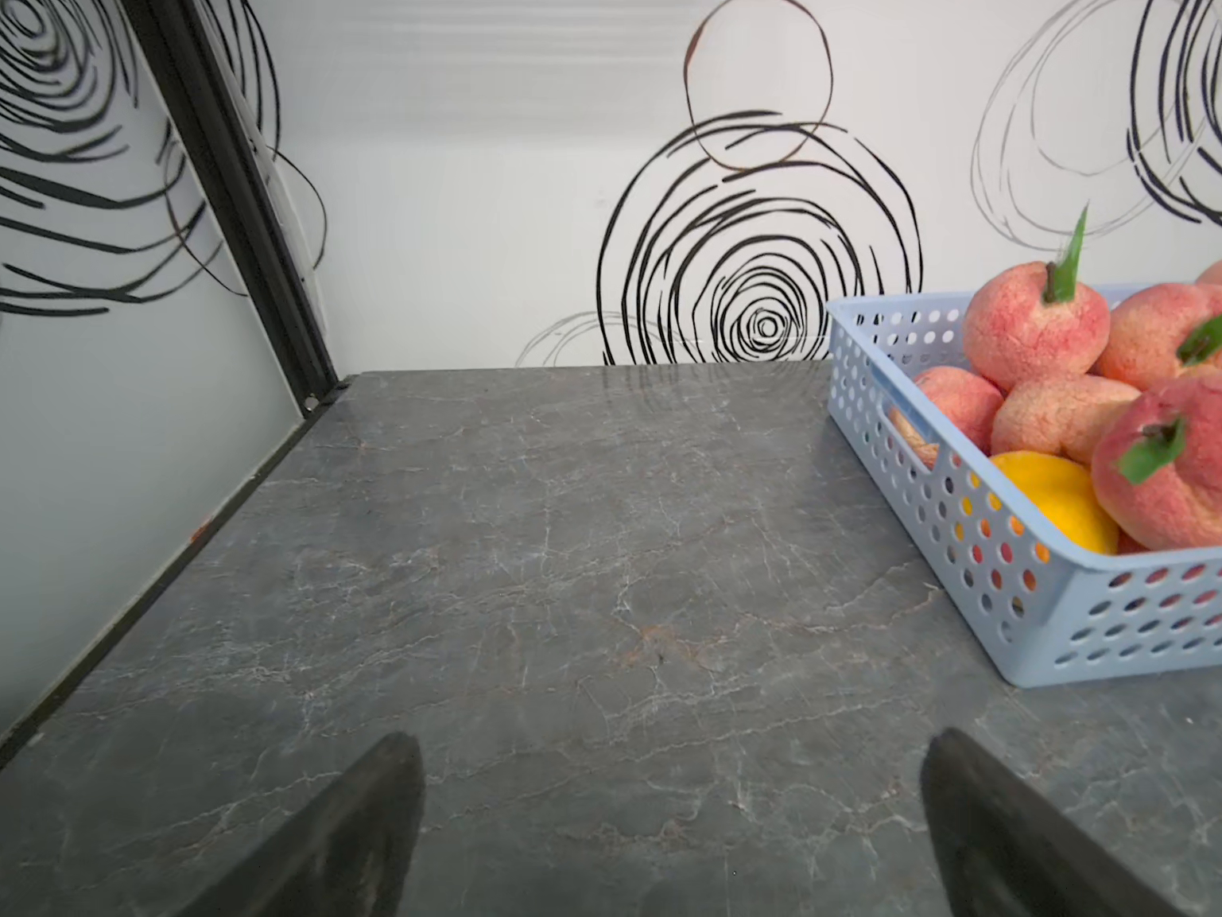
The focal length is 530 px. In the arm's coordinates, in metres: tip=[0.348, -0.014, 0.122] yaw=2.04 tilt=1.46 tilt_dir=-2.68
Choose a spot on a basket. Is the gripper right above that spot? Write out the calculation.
Basket: pixel (1069, 613)
Where the gripper would land: below the image
Gap right in the image: about 0.152 m
Gap up in the image: about 0.085 m
Image right, in the arm's axes = (cos(yaw), sin(yaw)) = (cos(2.04), sin(2.04)) = (-0.452, 0.892)
Image up, in the arm's axes = (-sin(yaw), cos(yaw)) = (-0.892, -0.452)
Move = gap right * image right + gap up * image up = 0.152 * (-0.452, 0.892) + 0.085 * (-0.892, -0.452) = (-0.145, 0.097) m
Goal = tip + move = (0.348, -0.014) + (-0.145, 0.097) = (0.203, 0.083) m
Distance to move = sqrt((-0.145)^2 + 0.097^2) = 0.174 m
Lined up (within 0.02 m)? 0.174 >= 0.02, so no
